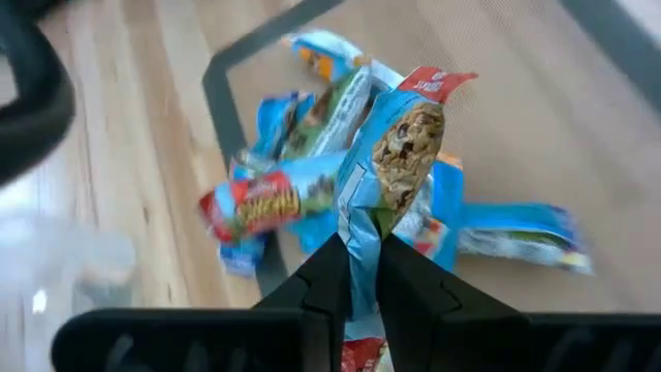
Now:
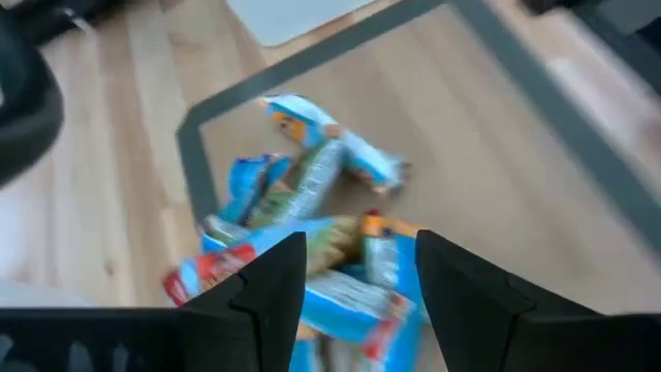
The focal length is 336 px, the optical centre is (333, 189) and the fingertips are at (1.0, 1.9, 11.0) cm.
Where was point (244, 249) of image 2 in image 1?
[276, 175]
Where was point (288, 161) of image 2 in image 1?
[315, 97]
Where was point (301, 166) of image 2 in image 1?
[330, 98]
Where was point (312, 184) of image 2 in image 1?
[341, 114]
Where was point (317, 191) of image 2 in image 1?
[347, 121]
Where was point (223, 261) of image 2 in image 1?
[257, 188]
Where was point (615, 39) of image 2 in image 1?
out of view
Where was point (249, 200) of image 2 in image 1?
[279, 136]
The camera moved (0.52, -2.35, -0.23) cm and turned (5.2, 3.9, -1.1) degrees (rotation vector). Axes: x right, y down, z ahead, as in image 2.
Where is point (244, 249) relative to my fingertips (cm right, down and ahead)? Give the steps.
In image 1: (276, 175)
Lens distortion: small
Corrected for the turn = (276, 175) rotated by (-5.2, -3.9, 1.1) degrees = (252, 204)
Parallax in y = 204 - 249 = -45 px
Pixels from centre = 204 - 189 = 15 px
Depth = (focal length * move down - pixels from centre * move ahead) / parallax = (336 * (-2.35) - 15 * (-0.23)) / (-45) = (-789.6 - (-3.45)) / (-45) = -786.15 / (-45) = 17.5 cm
Right of the camera = (x - centre x) * depth / focal length = (244 - 333) * 17.5 / 336 = -4.6 cm
Down from the camera = (y - centre y) * depth / focal length = (249 - 189) * 17.5 / 336 = 3.1 cm
Offset = (right, down, depth) - fingertips = (-4.6, 3.1, 17.5) - (1.0, 1.9, 11.0) = (-5.6, 1.2, 6.5) cm
Is that point where the fingertips would close? no
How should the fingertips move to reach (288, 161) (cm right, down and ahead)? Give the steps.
In image 1: (315, 97)
Lens distortion: small
Corrected for the turn = (315, 97) rotated by (-5.2, -3.9, 1.1) degrees = (294, 128)
Parallax in y = 128 - 161 = -33 px
Pixels from centre = 128 - 189 = -61 px
Depth = (focal length * move down - pixels from centre * move ahead) / parallax = (336 * (-2.35) - (-61) * (-0.23)) / (-33) = (-789.6 - 14.03) / (-33) = -803.63 / (-33) = 24.4 cm
Right of the camera = (x - centre x) * depth / focal length = (288 - 333) * 24.4 / 336 = -3.3 cm
Down from the camera = (y - centre y) * depth / focal length = (161 - 189) * 24.4 / 336 = -2.0 cm
Offset = (right, down, depth) - fingertips = (-3.3, -2.0, 24.4) - (1.0, 1.9, 11.0) = (-4.3, -3.9, 13.4) cm
Is that point where the fingertips would close? no
